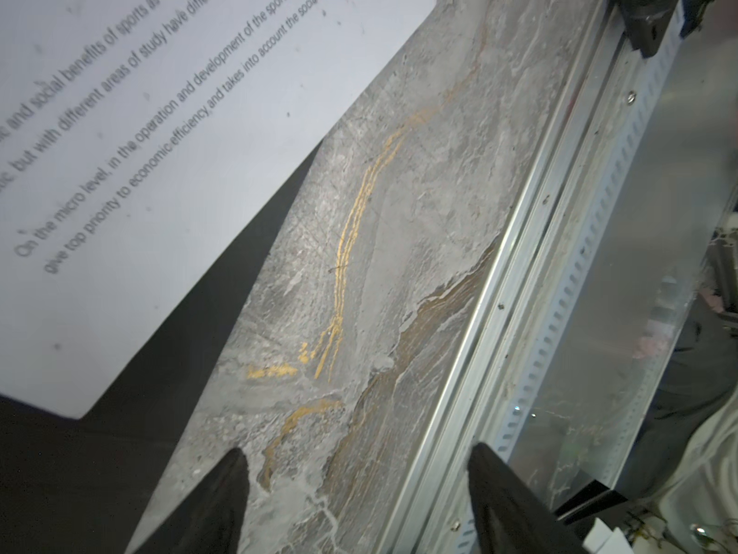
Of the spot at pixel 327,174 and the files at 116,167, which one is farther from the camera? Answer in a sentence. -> Measured from the camera, the farther of the files at 116,167 and the spot at pixel 327,174 is the spot at pixel 327,174.
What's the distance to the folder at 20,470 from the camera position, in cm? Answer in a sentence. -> From the viewpoint of this photo, the folder at 20,470 is 9.2cm away.
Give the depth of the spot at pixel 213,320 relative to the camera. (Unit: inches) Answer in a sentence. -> The distance from the camera to the spot at pixel 213,320 is 4.6in.
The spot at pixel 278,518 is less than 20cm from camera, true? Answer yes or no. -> Yes.
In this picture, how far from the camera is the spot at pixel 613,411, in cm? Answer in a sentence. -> From where the picture was taken, the spot at pixel 613,411 is about 43.3cm away.
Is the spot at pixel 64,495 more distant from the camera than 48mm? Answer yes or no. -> Yes.
